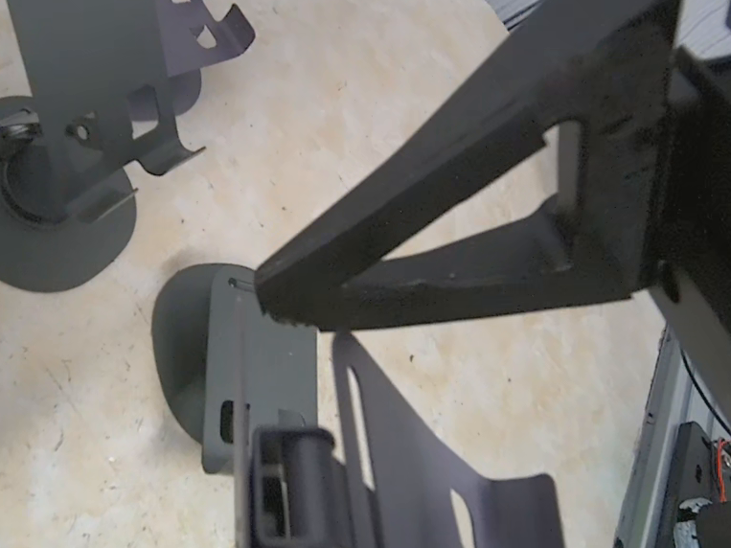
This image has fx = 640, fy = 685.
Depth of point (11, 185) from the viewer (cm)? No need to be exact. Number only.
23

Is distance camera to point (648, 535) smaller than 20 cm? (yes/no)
No.

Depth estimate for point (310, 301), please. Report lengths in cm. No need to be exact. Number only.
12

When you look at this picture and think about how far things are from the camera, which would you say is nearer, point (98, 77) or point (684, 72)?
point (684, 72)

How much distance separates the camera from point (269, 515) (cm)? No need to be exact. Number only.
9

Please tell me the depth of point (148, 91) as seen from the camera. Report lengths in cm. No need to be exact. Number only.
22

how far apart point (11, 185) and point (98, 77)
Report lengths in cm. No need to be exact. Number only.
7

